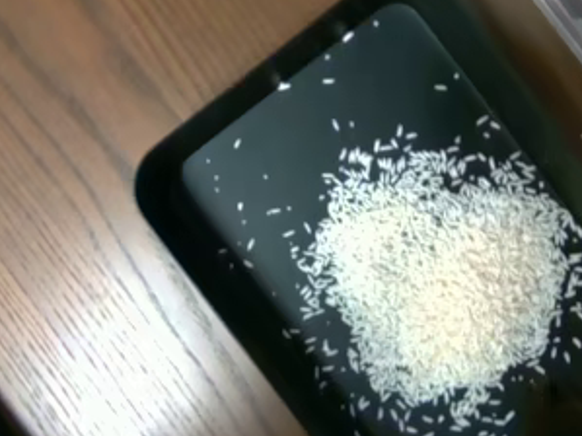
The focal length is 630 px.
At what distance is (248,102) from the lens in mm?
346

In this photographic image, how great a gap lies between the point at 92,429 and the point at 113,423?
0.046 feet

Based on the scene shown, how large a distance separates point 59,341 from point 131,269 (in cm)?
6.4

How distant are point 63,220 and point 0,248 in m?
0.043

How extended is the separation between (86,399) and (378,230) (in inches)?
7.88

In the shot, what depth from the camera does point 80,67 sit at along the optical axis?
1.167 feet

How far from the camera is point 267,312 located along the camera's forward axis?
1.186 feet

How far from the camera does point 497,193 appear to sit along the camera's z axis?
34.8 cm

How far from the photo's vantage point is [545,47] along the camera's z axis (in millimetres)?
341

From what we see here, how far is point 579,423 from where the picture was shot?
9.3 cm

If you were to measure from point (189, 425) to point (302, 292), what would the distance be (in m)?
0.105

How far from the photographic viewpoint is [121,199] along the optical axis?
1.189 ft

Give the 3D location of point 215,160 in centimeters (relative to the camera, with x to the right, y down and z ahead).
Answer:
(-4.3, -3.2, 35.4)

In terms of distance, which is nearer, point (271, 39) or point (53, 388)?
point (271, 39)

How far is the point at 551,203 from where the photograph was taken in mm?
347

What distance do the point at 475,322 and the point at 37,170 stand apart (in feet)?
0.866

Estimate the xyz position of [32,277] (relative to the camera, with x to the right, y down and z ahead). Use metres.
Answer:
(-0.155, 0.036, 0.371)

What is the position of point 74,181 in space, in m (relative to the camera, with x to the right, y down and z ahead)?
(-0.127, -0.021, 0.363)

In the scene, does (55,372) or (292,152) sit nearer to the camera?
(292,152)

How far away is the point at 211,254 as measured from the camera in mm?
360
